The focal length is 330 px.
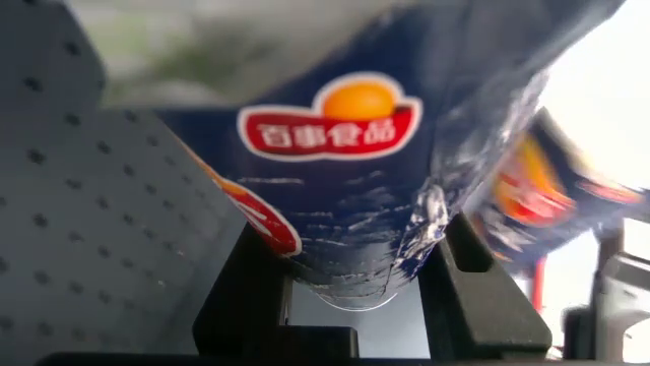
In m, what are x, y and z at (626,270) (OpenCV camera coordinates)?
(0.381, 0.106, 0.424)

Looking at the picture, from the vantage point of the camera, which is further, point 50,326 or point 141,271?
point 141,271

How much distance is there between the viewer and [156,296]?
27.3 centimetres

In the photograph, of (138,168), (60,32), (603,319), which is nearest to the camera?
(60,32)

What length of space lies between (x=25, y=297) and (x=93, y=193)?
62 millimetres

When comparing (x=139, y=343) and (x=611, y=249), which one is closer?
(x=139, y=343)

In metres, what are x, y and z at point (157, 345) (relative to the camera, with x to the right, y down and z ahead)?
(-0.146, 0.138, 0.290)

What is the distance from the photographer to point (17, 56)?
143 mm

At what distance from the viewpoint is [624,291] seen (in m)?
0.422

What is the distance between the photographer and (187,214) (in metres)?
0.278

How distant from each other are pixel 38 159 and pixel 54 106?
0.027 meters

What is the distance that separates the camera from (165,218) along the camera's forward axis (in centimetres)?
25.5

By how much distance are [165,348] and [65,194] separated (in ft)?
0.576

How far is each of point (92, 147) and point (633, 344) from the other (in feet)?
1.899

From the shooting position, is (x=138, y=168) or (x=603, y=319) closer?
(x=138, y=168)

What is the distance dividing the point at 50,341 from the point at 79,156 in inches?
4.47

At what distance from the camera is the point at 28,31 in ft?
0.474

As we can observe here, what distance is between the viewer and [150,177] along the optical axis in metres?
0.230

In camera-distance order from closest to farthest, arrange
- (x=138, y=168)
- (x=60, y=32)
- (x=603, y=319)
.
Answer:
(x=60, y=32) → (x=138, y=168) → (x=603, y=319)

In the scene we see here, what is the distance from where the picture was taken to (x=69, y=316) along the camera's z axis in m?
0.204

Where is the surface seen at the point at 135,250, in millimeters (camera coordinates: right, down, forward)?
(-135, 45, 237)

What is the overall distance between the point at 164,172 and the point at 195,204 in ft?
0.169

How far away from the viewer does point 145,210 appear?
0.236 metres
